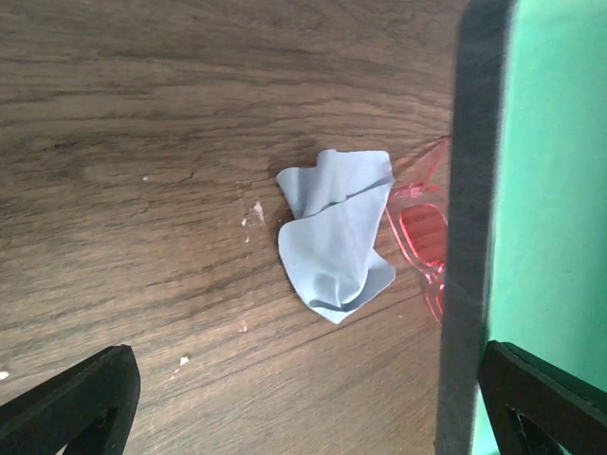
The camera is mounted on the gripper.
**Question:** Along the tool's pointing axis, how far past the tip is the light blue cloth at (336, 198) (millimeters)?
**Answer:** 142 millimeters.

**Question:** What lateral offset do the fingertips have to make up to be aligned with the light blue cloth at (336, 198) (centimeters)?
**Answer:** Right by 1.7 centimeters.

